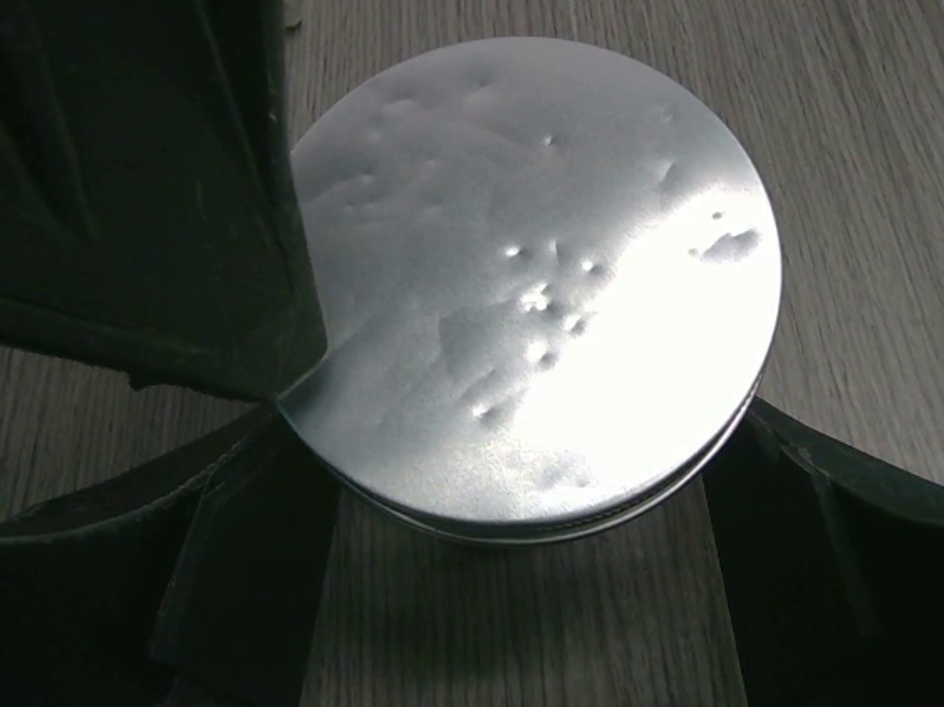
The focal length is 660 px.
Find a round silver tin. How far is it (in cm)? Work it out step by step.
Pixel: (542, 228)
Opposite edges: (521, 543), (545, 39)
Size in the image = √((545 - 521)² + (543 - 39)²) = 505 px
Real size ≈ 8.2 cm
Distance = focal length · real size / size in the image = 660 · 8.2 / 505 = 10.7 cm
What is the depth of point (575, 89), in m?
0.11
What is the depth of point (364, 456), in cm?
8.9
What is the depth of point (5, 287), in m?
0.06
